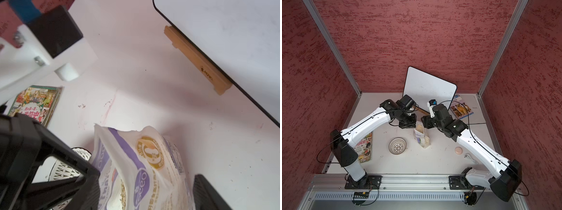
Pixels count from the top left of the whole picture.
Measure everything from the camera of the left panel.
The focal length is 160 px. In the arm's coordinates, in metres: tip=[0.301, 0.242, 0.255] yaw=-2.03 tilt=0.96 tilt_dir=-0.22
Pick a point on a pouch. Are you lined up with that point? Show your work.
Pouch: pixel (156, 159)
Going straight down, the gripper lands at: (176, 182)
Error right in the image: about -0.018 m
Error up in the image: about 0.022 m
Image right, in the arm's axes = (cos(yaw), sin(yaw)) = (cos(-2.03), sin(-2.03)) = (-0.443, -0.896)
Image up, in the arm's axes = (-sin(yaw), cos(yaw)) = (0.896, -0.443)
Move = error right * image right + error up * image up = -0.018 * (-0.443, -0.896) + 0.022 * (0.896, -0.443) = (0.028, 0.006) m
New position = tip + move = (0.301, 0.242) + (0.028, 0.006) = (0.329, 0.248) m
Distance to move = sqrt(0.028^2 + 0.006^2) = 0.029 m
Lined up (within 0.02 m)? 0.029 >= 0.02, so no
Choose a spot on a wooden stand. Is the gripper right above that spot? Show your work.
Wooden stand: pixel (195, 58)
Going straight down, the gripper lands at: (176, 182)
Error right in the image: about 0.046 m
Error up in the image: about 0.209 m
Image right, in the arm's axes = (cos(yaw), sin(yaw)) = (cos(-2.03), sin(-2.03)) = (-0.443, -0.896)
Image up, in the arm's axes = (-sin(yaw), cos(yaw)) = (0.896, -0.443)
Move = error right * image right + error up * image up = 0.046 * (-0.443, -0.896) + 0.209 * (0.896, -0.443) = (0.167, -0.134) m
New position = tip + move = (0.301, 0.242) + (0.167, -0.134) = (0.468, 0.108) m
Distance to move = sqrt(0.167^2 + (-0.134)^2) = 0.214 m
Lined up (within 0.02 m)? 0.214 >= 0.02, so no
